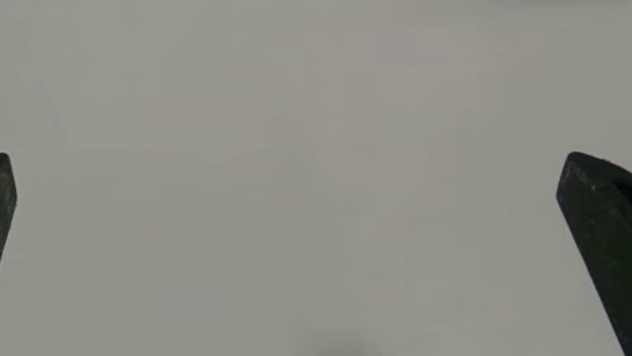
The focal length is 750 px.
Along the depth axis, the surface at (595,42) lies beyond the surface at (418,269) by 66mm.
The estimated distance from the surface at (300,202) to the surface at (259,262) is 26mm.
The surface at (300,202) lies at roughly 234mm from the camera.
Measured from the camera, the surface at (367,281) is 211mm away.
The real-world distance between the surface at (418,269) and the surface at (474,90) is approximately 81mm.
